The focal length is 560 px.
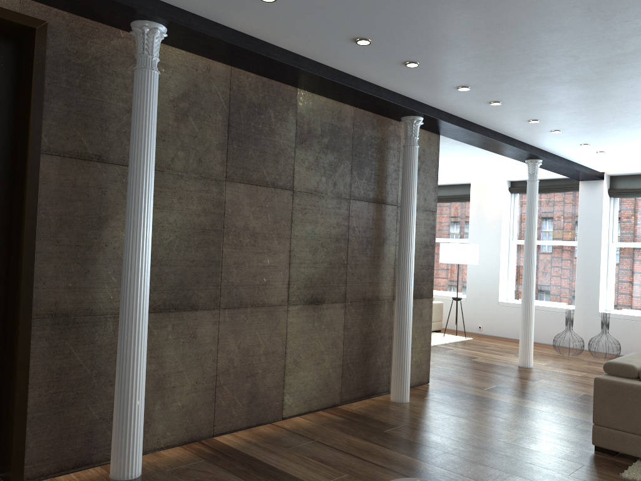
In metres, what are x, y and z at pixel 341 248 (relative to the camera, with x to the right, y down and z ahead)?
(0.20, 0.08, 5.33)

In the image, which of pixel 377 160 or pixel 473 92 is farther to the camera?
pixel 377 160

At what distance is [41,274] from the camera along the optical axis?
11.1 feet

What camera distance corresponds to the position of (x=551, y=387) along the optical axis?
6567 millimetres

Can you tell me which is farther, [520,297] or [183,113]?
[520,297]

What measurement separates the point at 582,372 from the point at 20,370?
6.90 meters

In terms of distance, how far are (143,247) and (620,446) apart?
151 inches

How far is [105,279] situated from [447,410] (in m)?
3.45

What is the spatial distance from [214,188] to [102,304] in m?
1.20

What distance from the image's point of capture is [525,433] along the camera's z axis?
479 centimetres

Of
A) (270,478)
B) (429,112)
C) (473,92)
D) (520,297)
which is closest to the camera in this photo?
(270,478)

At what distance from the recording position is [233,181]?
173 inches

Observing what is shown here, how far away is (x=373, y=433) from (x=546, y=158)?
16.0 ft

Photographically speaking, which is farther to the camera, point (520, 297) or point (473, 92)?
point (520, 297)

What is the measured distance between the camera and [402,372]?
5.59m

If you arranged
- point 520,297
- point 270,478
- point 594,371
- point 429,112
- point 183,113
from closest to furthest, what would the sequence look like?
point 270,478
point 183,113
point 429,112
point 594,371
point 520,297

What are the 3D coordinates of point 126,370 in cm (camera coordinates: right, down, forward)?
(-122, 82, 349)

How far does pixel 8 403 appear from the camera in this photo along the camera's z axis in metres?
3.38

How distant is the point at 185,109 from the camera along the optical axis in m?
4.08

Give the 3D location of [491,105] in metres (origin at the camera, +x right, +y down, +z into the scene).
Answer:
(1.69, -1.33, 5.47)

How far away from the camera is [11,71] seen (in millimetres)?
3460

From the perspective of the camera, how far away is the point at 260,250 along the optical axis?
4.61 meters

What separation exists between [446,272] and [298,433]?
308 inches
